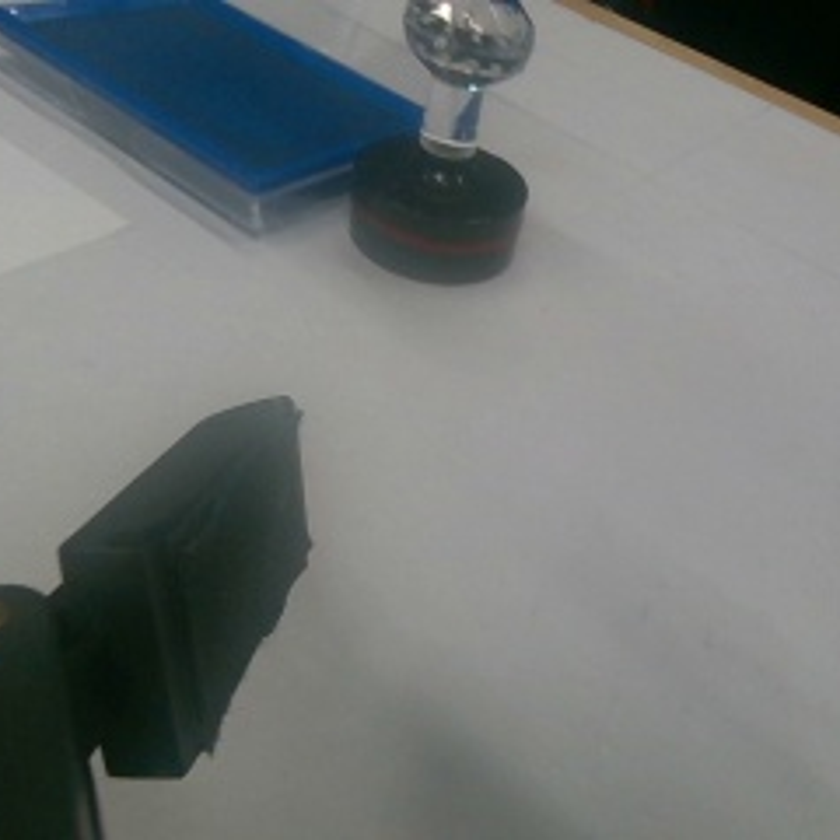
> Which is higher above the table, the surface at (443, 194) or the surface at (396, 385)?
surface at (443, 194)
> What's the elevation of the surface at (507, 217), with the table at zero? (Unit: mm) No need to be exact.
21
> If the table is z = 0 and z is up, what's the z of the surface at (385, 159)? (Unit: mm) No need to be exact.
23
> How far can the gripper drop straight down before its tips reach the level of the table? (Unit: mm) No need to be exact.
53
